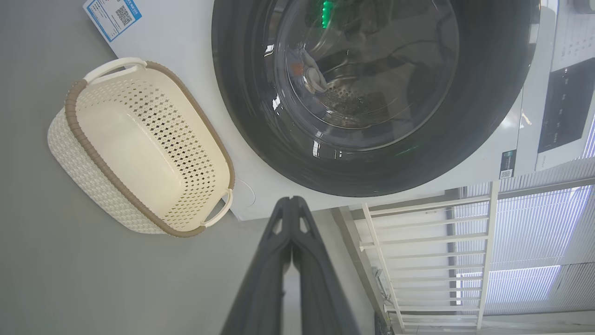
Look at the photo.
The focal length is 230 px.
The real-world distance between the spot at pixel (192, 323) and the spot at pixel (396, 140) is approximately 560 millimeters.
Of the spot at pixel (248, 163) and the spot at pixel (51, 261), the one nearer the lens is the spot at pixel (51, 261).
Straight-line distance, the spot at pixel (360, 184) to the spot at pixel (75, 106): 447 millimeters.
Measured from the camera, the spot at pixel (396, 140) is 412 millimeters away.
